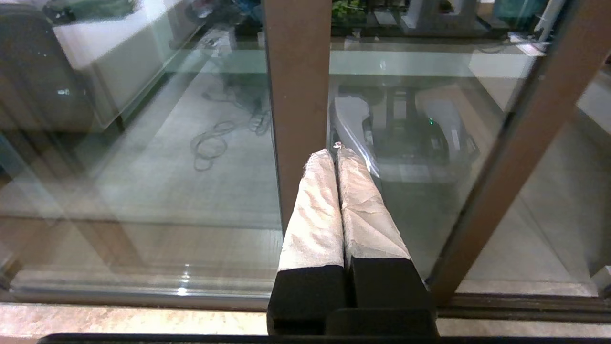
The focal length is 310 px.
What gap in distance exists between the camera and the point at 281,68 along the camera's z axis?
290 millimetres

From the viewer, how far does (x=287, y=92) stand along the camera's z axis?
0.309m

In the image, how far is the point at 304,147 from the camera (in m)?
0.361

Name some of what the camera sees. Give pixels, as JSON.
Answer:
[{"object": "glass", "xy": [420, 200]}, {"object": "stile", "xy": [525, 144]}, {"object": "floor track", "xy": [525, 305]}]

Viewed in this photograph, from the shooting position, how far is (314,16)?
0.850 feet

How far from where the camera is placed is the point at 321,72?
0.972ft
